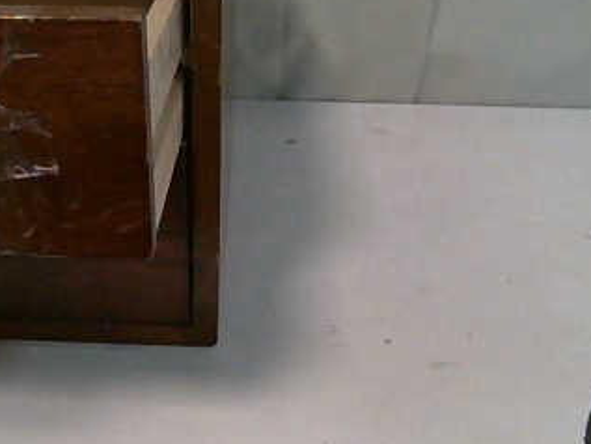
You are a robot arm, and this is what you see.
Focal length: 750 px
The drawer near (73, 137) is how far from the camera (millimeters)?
~210 millimeters
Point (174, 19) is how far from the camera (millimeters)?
~276 millimeters
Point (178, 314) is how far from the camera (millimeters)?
~368 millimeters
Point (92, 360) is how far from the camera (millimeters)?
~363 millimeters
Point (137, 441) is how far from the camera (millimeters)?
~322 millimeters
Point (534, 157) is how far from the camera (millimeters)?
~603 millimeters
